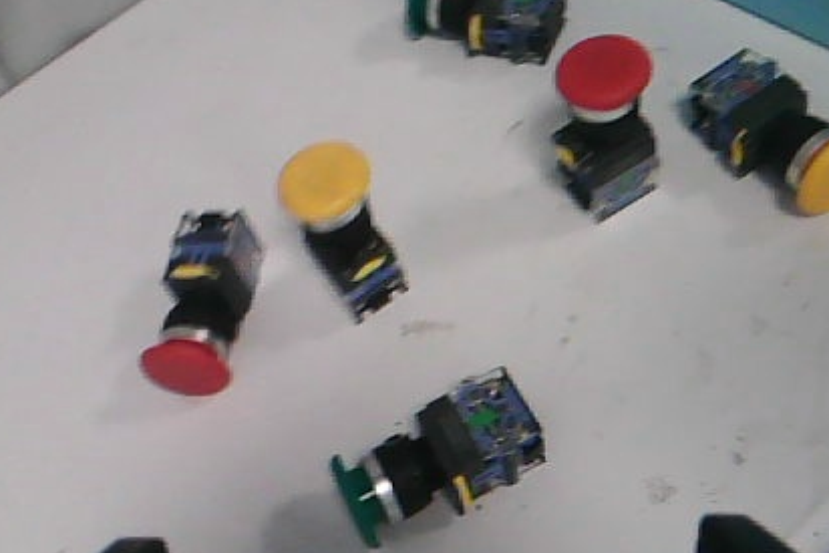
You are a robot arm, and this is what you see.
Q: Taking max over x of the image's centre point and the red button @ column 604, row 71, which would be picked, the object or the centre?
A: The object
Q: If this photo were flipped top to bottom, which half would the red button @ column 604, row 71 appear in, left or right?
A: Right
